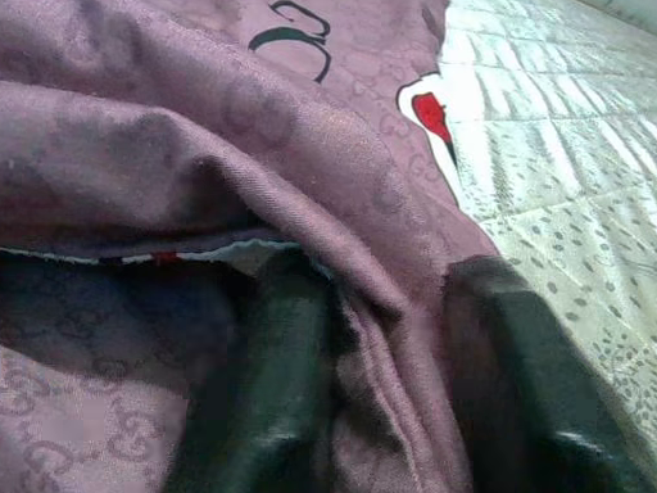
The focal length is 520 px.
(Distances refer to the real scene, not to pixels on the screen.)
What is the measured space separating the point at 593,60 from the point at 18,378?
0.78 m

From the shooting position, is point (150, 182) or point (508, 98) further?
point (508, 98)

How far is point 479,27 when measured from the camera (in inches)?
24.30

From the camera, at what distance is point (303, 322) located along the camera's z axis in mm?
70

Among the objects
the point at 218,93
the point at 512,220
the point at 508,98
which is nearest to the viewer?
the point at 218,93

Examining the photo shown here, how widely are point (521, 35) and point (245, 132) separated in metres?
0.68

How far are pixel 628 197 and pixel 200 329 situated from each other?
1.157ft

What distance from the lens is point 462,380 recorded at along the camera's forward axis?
0.260 ft

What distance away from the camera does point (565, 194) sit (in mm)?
329

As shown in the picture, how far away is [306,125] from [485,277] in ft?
0.13

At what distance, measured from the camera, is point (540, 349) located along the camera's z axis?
6.5 centimetres

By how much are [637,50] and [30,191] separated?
3.499ft

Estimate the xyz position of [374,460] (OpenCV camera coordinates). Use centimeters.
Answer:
(0.6, 3.0, 7.3)

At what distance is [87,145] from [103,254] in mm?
22

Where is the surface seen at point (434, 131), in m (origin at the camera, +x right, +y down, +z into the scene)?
(0.051, -0.056, 0.255)

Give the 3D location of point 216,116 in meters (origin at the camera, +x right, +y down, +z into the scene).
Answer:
(-0.019, -0.022, 0.091)

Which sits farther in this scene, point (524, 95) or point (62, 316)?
point (524, 95)

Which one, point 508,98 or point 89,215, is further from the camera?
point 508,98

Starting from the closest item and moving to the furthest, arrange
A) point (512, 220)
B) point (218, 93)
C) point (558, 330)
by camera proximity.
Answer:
point (558, 330), point (218, 93), point (512, 220)

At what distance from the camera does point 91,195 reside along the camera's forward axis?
8.6cm

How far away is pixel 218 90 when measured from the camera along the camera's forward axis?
0.09m

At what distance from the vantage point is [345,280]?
82 millimetres

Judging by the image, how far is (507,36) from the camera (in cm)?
63.4
